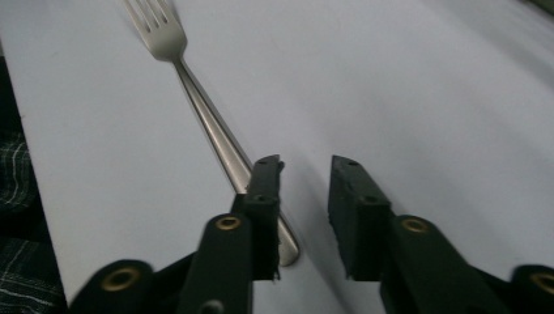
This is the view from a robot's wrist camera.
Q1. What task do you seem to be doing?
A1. I seem to be either about to pick up a metal fork or just letting go of it.

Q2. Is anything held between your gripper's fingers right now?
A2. No, the gripper is open with nothing held between its fingers.

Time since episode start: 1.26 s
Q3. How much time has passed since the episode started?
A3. 1.26 seconds have passed since the episode started.

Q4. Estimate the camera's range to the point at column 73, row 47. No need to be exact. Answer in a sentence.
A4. The picture puts the point at column 73, row 47 at a depth of 18 centimetres.

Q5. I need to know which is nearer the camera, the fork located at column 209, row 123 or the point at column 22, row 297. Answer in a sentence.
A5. Between the fork located at column 209, row 123 and the point at column 22, row 297, the one that comes first in depth is the fork located at column 209, row 123.

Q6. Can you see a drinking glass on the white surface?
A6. No, there isn't one.

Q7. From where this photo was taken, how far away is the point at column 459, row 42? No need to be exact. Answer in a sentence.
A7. From the viewpoint of this photo, the point at column 459, row 42 is 14 centimetres away.

